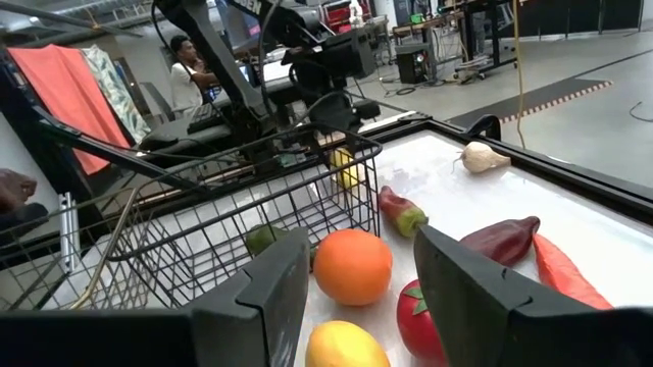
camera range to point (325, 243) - 322 mm
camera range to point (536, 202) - 408 mm
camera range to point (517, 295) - 62 mm
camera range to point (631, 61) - 3560 mm
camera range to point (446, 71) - 4884 mm
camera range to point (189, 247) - 518 mm
